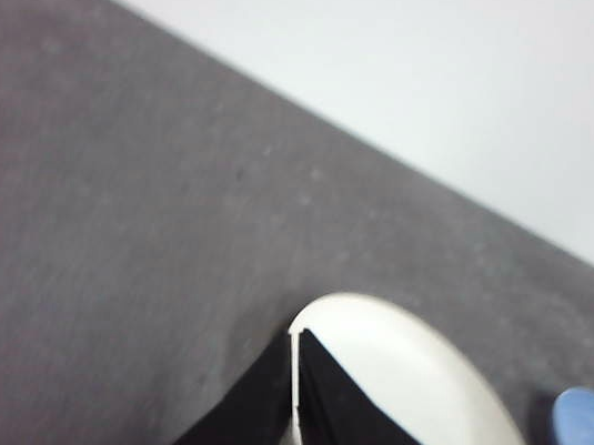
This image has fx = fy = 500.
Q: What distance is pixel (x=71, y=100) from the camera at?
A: roughly 45 centimeters
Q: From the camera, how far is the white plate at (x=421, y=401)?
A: roughly 38 centimeters
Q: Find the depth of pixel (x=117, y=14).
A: roughly 64 centimeters
